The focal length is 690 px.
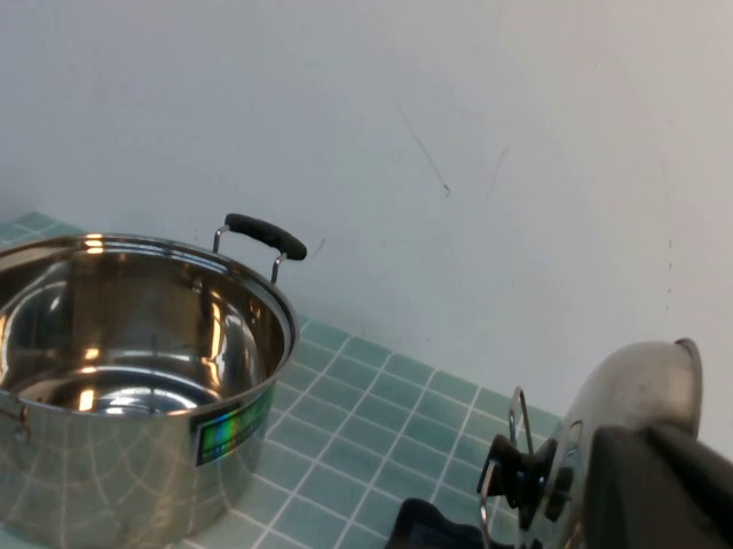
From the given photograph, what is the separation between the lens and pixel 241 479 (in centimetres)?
50.3

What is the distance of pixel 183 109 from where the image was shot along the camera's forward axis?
77.1 centimetres

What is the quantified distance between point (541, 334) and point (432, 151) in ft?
0.743

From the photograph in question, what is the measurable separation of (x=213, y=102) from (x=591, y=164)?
398mm

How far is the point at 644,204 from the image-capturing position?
648 millimetres

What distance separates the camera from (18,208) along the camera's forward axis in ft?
2.560

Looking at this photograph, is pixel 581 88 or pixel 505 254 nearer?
pixel 581 88

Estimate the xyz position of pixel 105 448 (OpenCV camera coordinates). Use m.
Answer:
(-0.146, 0.090, 0.395)

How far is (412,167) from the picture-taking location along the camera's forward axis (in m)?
0.709

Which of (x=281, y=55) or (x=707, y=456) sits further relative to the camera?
(x=281, y=55)

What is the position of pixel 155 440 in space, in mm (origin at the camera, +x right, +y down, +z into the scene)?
(-122, 88, 405)

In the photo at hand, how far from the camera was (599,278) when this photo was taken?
693 millimetres

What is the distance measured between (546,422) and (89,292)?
0.453 metres

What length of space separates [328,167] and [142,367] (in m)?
0.289

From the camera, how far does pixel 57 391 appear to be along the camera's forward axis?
0.556m

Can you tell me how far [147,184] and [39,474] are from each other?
0.491m

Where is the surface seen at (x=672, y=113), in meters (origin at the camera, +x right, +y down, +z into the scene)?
(0.267, -0.152, 0.607)

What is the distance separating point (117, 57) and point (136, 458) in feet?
1.724

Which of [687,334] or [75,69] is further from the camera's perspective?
[75,69]

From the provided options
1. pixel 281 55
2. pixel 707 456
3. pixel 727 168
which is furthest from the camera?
pixel 281 55

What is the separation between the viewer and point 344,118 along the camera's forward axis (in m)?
0.711

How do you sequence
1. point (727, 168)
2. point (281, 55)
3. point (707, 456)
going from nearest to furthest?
point (707, 456), point (727, 168), point (281, 55)

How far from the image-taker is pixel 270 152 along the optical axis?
0.757 m
